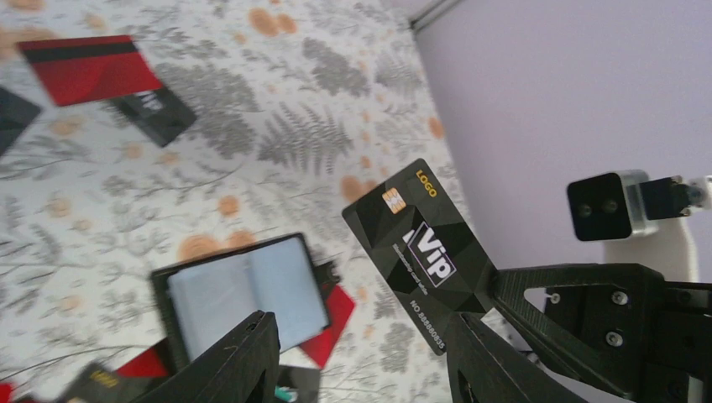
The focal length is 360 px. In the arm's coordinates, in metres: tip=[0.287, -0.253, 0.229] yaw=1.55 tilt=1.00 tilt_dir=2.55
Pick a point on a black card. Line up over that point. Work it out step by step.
Black card: pixel (409, 227)
Where the gripper would land: (163, 333)
Offset right in the picture: about 0.072 m
Offset up in the picture: about 0.052 m
Picture right, in the arm's axes = (cos(yaw), sin(yaw)) = (cos(1.55), sin(1.55)) = (0.021, 1.000)
Picture up, in the arm's axes = (-sin(yaw), cos(yaw)) = (-1.000, 0.021)
Move = offset right * picture right + offset up * picture up = 0.072 * (0.021, 1.000) + 0.052 * (-1.000, 0.021) = (-0.050, 0.073) m
Target = tip + move = (0.287, -0.253) + (-0.050, 0.073) = (0.237, -0.180) m
Distance to move = sqrt((-0.050)^2 + 0.073^2) = 0.088 m
Already lined up (within 0.02 m)? 0.088 >= 0.02, so no
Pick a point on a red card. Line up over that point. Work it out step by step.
Red card: pixel (90, 69)
Where the gripper would land: (163, 333)
Offset right in the picture: about -0.084 m
Offset up in the picture: about 0.193 m
Picture right, in the arm's axes = (cos(yaw), sin(yaw)) = (cos(1.55), sin(1.55)) = (0.021, 1.000)
Picture up, in the arm's axes = (-sin(yaw), cos(yaw)) = (-1.000, 0.021)
Move = offset right * picture right + offset up * picture up = -0.084 * (0.021, 1.000) + 0.193 * (-1.000, 0.021) = (-0.195, -0.080) m
Target = tip + move = (0.287, -0.253) + (-0.195, -0.080) = (0.092, -0.333) m
Distance to move = sqrt((-0.195)^2 + (-0.080)^2) = 0.211 m
Already lined up (within 0.02 m)? 0.211 >= 0.02, so no
